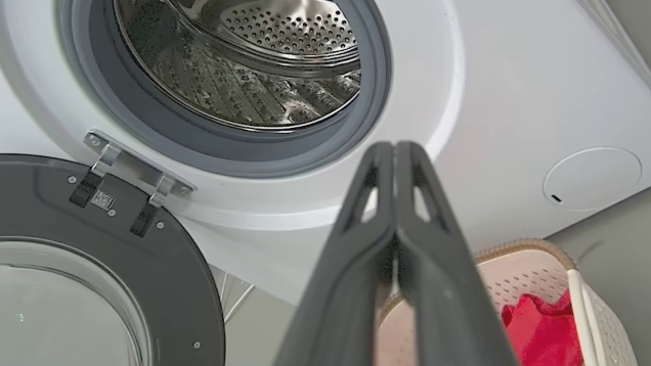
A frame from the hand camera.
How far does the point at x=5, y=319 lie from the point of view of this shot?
0.572 m

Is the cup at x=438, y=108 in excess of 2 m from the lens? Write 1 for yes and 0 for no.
I can't tell, because I don't see any cup.

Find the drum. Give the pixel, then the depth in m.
x=237, y=37, 0.914 m

